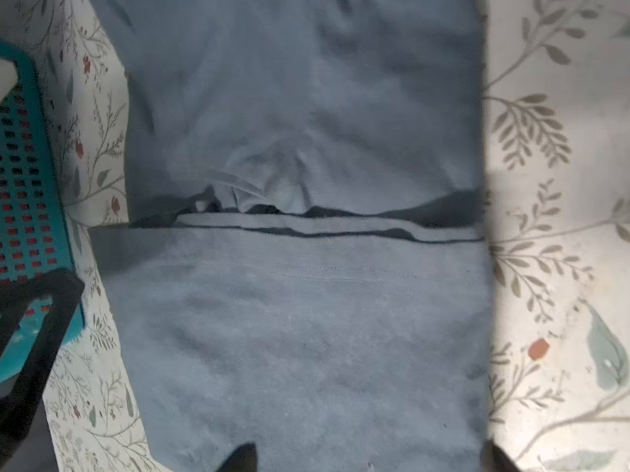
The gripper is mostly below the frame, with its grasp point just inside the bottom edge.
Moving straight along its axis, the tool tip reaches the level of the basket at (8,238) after 25.2 cm.
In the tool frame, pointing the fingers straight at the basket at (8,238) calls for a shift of 33.0 cm left and 5.1 cm down.
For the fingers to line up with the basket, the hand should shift 33.0 cm left.
